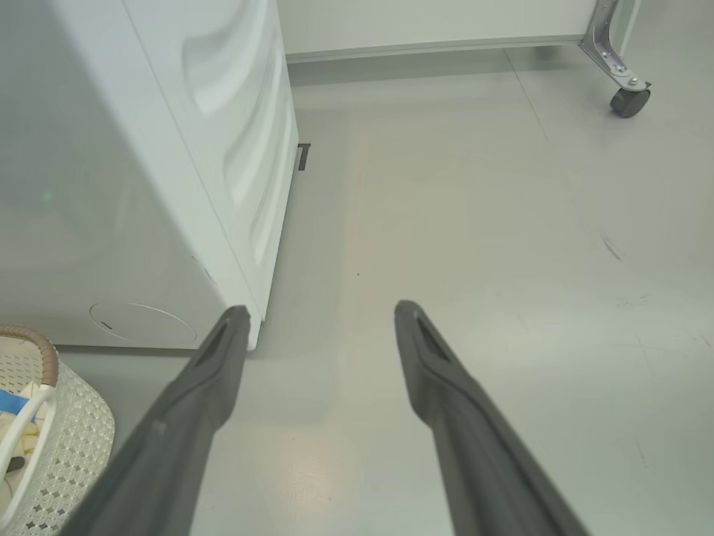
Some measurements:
Would the point at (244, 39) be farther from the viewpoint than the white washing machine located at (71, 185)? -> Yes.
Identify the one closer to the camera: the point at (645, 109) or the point at (569, 417). Use a full sentence. -> Comparing the point at (645, 109) with the point at (569, 417), the nearer to the camera is the point at (569, 417).
If you measured straight from the white washing machine located at (71, 185) to the point at (399, 450) with a ruler, what would you get? Use a full sentence. -> The distance of the white washing machine located at (71, 185) from the point at (399, 450) is about 36.3 cm.
